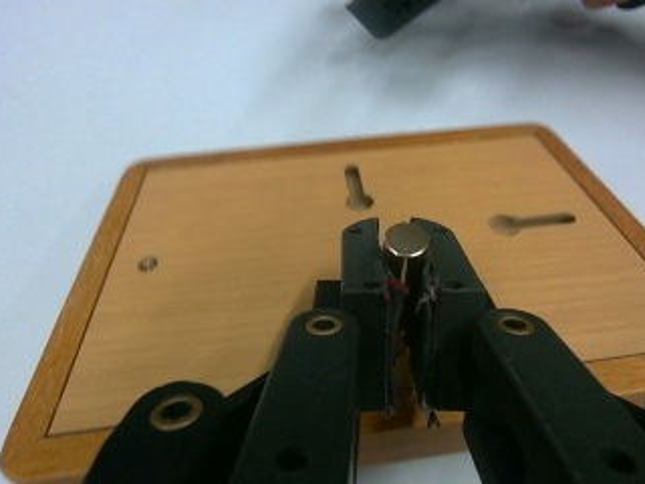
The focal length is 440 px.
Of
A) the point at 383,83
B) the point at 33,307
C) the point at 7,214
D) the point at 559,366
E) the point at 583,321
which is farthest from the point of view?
the point at 383,83

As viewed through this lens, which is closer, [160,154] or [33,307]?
[33,307]

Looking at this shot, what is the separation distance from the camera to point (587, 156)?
0.192m

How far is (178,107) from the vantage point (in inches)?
8.72

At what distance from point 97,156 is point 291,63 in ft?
0.350

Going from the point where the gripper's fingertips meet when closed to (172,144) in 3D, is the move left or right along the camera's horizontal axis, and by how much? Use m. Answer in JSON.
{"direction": "left", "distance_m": 0.087}

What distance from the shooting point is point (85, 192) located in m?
0.196

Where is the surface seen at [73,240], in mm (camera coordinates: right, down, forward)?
(-100, 0, 183)

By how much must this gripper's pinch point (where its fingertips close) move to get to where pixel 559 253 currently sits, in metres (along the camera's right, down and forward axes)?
(0.054, -0.004, 0.015)

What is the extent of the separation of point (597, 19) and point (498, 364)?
0.274 meters

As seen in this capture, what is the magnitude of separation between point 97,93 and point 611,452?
0.254 m

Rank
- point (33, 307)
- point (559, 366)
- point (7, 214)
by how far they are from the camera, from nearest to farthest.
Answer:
point (559, 366) < point (33, 307) < point (7, 214)

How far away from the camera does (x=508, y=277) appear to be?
11.8 centimetres

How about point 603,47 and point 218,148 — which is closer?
point 218,148

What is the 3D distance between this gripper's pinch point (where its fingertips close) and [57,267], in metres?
0.136

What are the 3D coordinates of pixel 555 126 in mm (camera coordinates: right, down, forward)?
(112, -56, 203)

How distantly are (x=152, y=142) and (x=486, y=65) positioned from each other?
0.175 m

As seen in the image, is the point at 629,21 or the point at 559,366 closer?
the point at 559,366

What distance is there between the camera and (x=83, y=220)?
18.8 centimetres

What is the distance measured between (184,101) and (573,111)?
0.634 feet

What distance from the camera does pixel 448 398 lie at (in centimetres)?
7.8

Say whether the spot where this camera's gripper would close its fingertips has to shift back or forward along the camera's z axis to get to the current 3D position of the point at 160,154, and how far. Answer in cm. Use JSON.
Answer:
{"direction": "forward", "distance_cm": 9.3}

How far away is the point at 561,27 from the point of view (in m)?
0.243

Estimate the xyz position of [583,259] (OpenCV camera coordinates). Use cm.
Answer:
(7.9, 0.5, 12.6)

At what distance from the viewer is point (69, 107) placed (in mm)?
225

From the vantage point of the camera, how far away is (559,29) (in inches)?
9.53
